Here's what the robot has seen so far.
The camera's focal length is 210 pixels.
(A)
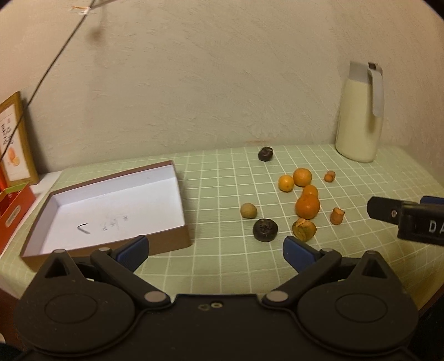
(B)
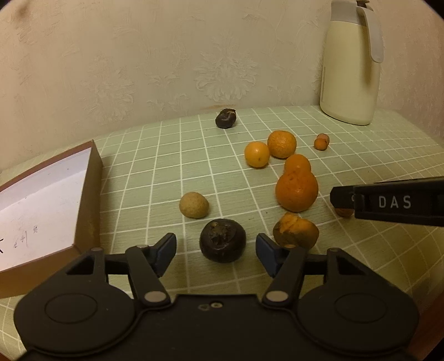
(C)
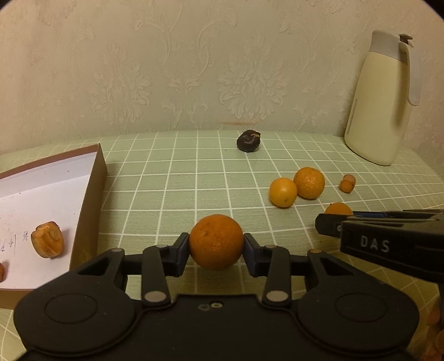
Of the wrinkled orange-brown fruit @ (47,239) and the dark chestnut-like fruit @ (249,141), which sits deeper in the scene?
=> dark chestnut-like fruit
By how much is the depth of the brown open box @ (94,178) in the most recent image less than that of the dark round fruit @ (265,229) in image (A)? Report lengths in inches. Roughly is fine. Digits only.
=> 4
